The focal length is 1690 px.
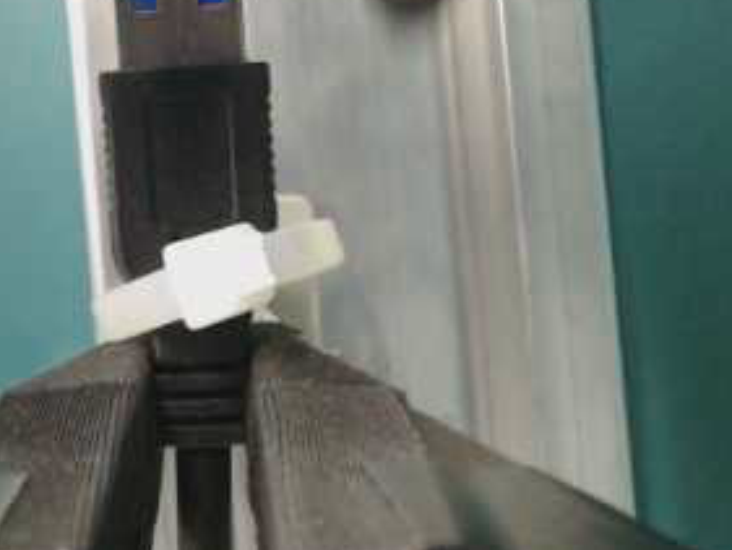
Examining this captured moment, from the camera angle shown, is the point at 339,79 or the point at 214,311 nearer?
the point at 214,311

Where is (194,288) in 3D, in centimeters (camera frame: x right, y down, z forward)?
(-1.4, 0.1, 13.5)

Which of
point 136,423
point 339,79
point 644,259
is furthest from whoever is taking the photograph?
point 644,259

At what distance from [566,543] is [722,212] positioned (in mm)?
133

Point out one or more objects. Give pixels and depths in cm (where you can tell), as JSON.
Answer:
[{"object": "white ring", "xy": [220, 275]}, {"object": "silver rail", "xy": [498, 191], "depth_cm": 19.8}]

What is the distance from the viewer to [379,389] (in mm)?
129

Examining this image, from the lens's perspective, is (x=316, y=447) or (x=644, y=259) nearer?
(x=316, y=447)

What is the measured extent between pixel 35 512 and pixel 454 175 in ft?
0.339

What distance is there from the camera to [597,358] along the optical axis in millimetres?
200

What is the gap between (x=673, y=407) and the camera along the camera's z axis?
221 mm

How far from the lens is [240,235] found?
136mm

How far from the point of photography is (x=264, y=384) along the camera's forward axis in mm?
132

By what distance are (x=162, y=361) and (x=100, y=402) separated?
0.017m

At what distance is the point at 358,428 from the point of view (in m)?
0.119

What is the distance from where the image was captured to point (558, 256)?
7.84 inches

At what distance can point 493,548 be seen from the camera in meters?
0.096

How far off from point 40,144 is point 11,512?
0.114m

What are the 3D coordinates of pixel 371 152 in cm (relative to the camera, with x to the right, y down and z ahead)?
(0.1, -1.4, 19.5)
